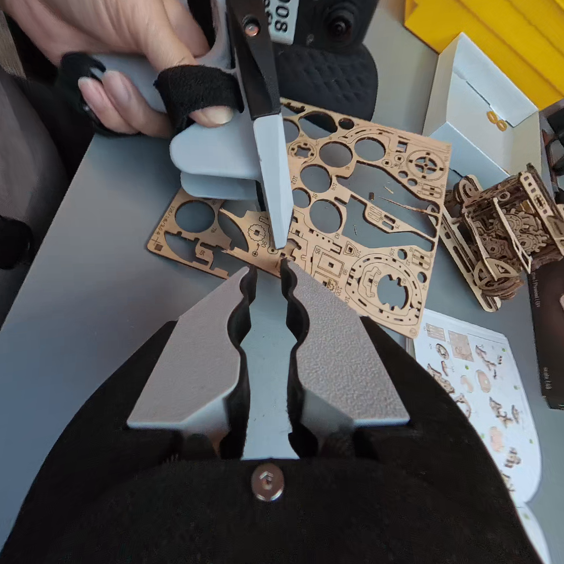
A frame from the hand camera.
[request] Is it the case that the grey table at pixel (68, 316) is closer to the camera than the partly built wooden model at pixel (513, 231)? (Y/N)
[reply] Y.
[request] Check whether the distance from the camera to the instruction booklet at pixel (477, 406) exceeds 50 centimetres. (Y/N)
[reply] N.
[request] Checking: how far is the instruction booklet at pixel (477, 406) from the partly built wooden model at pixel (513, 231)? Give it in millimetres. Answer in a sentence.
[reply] The Euclidean distance from the instruction booklet at pixel (477, 406) to the partly built wooden model at pixel (513, 231) measures 160 millimetres.
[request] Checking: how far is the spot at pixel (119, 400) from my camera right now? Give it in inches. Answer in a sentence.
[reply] Seen from the camera, the spot at pixel (119, 400) lies at a depth of 2.6 inches.
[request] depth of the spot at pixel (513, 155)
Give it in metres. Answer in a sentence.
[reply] Looking through the camera, the spot at pixel (513, 155) is about 0.425 metres away.
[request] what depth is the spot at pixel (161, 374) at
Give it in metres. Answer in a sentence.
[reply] The z-distance from the camera to the spot at pixel (161, 374) is 0.074 metres.
